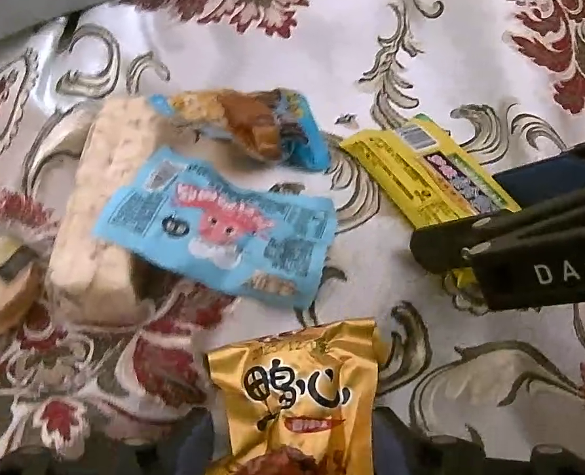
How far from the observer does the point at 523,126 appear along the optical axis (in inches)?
9.49

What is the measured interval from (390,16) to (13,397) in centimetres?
32.3

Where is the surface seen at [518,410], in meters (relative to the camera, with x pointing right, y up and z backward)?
(0.081, -0.060, -0.152)

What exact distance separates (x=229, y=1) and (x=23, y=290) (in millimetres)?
225

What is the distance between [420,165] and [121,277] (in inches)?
5.72

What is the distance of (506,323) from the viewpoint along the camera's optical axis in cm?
18.1

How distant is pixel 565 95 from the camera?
258 mm

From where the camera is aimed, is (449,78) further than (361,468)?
Yes

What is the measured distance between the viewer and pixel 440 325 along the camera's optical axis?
182 mm

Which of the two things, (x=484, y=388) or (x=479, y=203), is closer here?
(x=484, y=388)

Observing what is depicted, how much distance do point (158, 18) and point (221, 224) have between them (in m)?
0.18

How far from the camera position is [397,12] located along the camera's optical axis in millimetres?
321

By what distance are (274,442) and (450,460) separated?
7.1cm

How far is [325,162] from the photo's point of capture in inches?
9.87

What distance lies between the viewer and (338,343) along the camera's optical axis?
0.16m

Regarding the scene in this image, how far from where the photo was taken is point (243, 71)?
0.945ft

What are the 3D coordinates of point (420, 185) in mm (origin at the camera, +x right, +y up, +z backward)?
(59, 25, -220)

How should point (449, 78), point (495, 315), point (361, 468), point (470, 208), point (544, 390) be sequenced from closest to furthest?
point (361, 468)
point (544, 390)
point (495, 315)
point (470, 208)
point (449, 78)

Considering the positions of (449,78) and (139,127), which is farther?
(449,78)

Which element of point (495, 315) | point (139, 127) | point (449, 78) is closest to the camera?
point (495, 315)

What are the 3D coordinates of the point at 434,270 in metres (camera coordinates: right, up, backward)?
(0.057, -0.013, -0.189)

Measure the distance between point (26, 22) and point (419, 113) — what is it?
258 millimetres

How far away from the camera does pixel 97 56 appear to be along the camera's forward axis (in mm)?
266
